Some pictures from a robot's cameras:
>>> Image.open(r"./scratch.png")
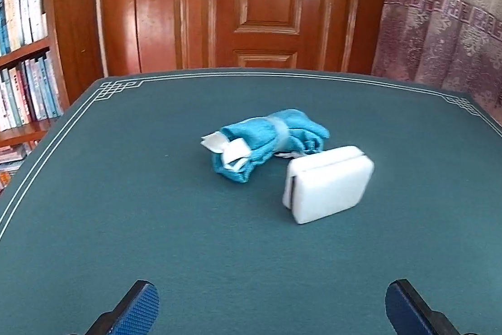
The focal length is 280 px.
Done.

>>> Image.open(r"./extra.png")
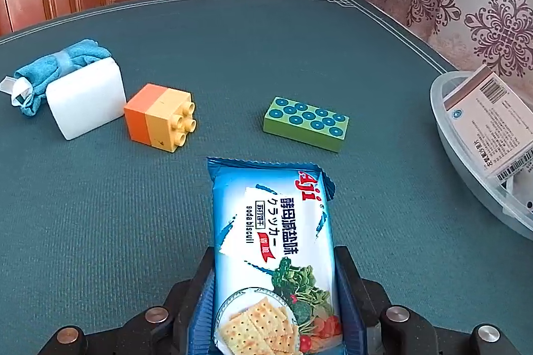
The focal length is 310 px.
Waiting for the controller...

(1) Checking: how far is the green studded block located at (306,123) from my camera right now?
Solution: The green studded block located at (306,123) sits about 22.4 cm away.
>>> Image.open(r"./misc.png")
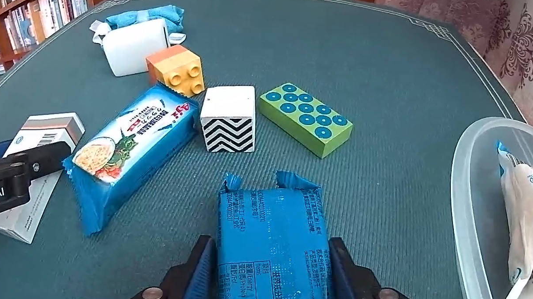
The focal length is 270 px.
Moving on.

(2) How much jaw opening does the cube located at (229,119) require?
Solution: Somewhere near 3.1 cm.
